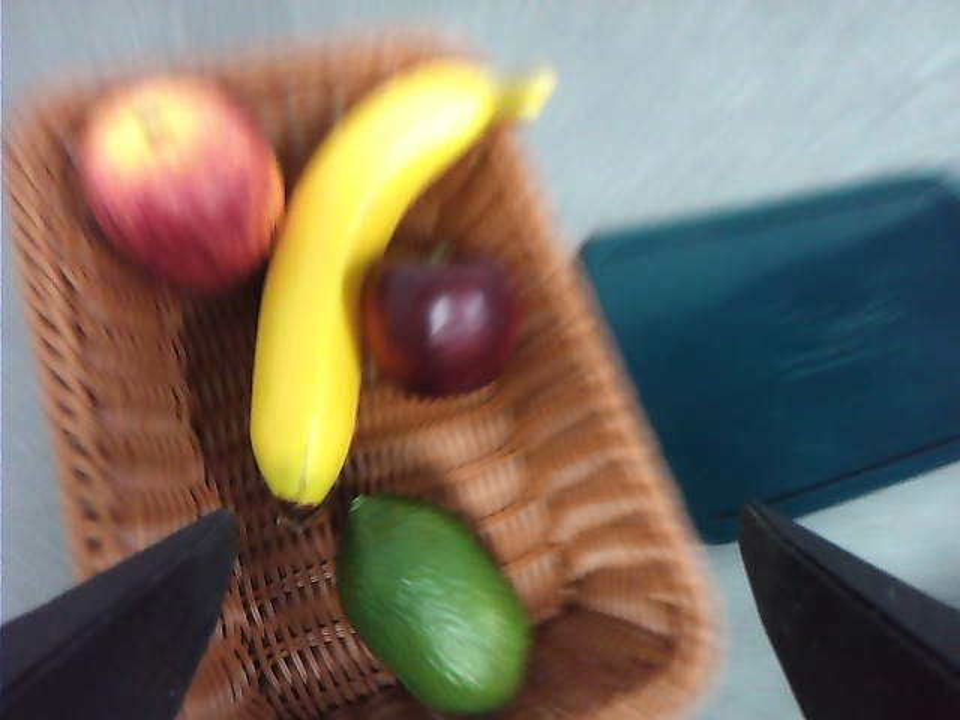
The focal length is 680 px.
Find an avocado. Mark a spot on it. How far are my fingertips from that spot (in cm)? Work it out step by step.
Where the fingertips would meet: pixel (496, 524), depth ~ 12.3 cm
Avocado: pixel (431, 602), depth ~ 23.3 cm
Ahead = object depth - fingertip depth = 23.3 - 12.3 = 11.0 cm
Right of the fingertips ~ -2.1 cm
Down from the fingertips ~ 5.3 cm
Straight-line distance = sqrt(ahead**2 + right**2 + down**2) = sqrt(11.0**2 + (-2.1)**2 + 5.3**2) = 12.4 cm
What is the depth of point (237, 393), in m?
0.292
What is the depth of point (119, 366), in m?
0.258
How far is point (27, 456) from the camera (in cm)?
27.8
